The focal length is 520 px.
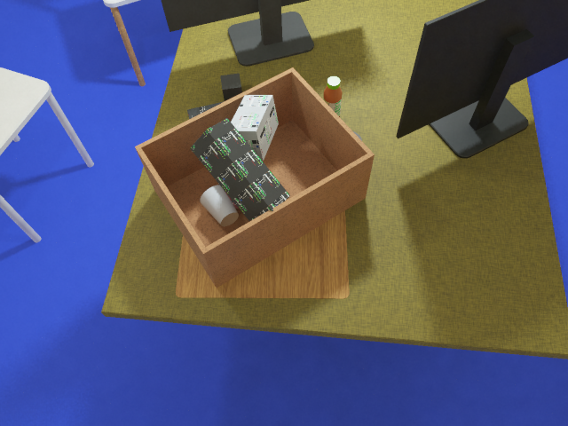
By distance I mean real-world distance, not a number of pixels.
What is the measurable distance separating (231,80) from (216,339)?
2.982ft

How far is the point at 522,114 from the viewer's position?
1.299 meters

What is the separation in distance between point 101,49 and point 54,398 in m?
1.642

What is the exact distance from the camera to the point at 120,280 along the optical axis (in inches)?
43.93

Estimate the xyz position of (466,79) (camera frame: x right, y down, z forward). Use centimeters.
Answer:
(39.3, -28.8, 111.1)

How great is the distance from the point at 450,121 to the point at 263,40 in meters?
0.557

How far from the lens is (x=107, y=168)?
216.4 centimetres

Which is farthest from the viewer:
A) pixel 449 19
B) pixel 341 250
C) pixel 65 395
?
pixel 65 395

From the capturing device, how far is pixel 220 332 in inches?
70.80

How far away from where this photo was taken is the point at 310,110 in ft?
3.924

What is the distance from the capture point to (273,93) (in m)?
1.198

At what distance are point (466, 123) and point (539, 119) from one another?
1152mm

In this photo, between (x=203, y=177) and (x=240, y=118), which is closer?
(x=240, y=118)

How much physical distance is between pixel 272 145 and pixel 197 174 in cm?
19.8

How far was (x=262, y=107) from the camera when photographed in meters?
1.095

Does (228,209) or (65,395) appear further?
(65,395)

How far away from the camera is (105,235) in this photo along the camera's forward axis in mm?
2004

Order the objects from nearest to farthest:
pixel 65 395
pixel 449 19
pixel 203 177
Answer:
1. pixel 449 19
2. pixel 203 177
3. pixel 65 395

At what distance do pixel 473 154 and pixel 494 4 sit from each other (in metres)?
0.392

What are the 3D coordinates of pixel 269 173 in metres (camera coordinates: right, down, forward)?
(-0.029, -0.079, 1.034)

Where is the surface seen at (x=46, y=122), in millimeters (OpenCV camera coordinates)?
(-1059, -402, 2298)

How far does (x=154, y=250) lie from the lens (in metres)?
1.150

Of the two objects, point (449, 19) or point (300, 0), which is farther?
point (300, 0)
